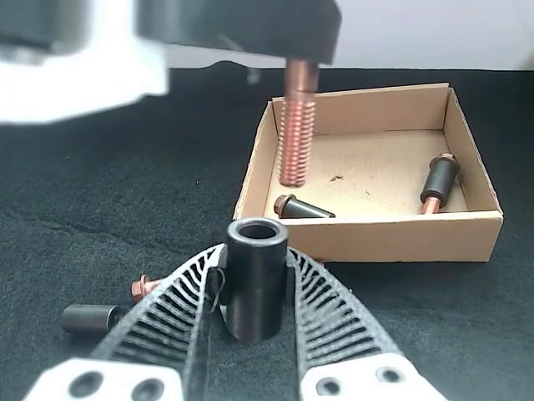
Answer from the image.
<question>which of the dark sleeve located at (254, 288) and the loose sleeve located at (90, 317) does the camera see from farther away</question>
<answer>loose sleeve</answer>
